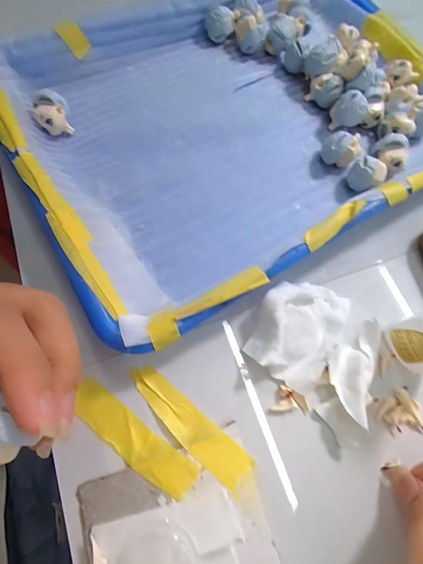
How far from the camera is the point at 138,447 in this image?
16.1cm

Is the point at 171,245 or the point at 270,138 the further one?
the point at 270,138

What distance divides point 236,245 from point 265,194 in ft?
0.155

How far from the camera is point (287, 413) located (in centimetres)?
17.4

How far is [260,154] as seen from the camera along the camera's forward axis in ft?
0.749

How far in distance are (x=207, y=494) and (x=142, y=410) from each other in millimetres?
55

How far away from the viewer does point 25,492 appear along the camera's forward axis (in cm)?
26.9

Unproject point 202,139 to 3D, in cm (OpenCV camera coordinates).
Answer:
(-0.7, -11.0, 22.5)

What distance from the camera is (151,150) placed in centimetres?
22.2

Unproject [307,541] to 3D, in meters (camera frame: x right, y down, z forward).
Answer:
(0.051, 0.139, 0.155)

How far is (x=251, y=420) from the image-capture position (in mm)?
170

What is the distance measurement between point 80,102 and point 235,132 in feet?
0.422

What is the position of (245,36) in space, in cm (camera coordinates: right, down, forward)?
(2.9, -20.9, 24.8)

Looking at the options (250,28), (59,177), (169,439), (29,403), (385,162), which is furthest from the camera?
(250,28)

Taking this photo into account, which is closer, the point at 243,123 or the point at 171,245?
the point at 171,245

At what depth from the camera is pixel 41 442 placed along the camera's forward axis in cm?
11.4

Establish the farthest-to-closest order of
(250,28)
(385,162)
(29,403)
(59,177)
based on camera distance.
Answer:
(250,28) → (385,162) → (59,177) → (29,403)

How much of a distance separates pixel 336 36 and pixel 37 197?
0.278 m

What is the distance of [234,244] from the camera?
0.676 ft

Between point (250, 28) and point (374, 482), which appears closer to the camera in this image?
point (374, 482)

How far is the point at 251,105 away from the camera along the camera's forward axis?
24.1cm

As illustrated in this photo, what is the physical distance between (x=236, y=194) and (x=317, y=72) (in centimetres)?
13.0

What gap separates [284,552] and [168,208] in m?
0.214
